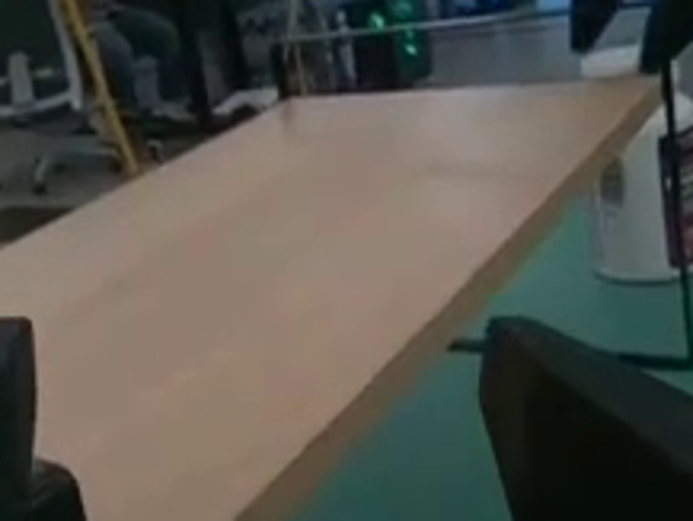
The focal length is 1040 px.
- If I'm looking through this camera, how far away is point x=250, y=487 in inches? Roughly is fine. Say it as you would aloud.
- nine inches
- Tell me the distance from the viewpoint to the spot at x=225, y=308. In inches, please. Roughly is fine. Say it as you would aloud.
- twelve inches
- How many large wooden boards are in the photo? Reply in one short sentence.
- There is one large wooden board.
- Give me the direct distance from point x=132, y=465 to the spot at x=225, y=308. In inches, please. Roughly is fine. Say it as you would aloud.
- three inches
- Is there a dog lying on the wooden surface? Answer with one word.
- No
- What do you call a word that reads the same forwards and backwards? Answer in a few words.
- A palindrome
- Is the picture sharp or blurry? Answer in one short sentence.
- The picture is rather blurry, with little fine detail.
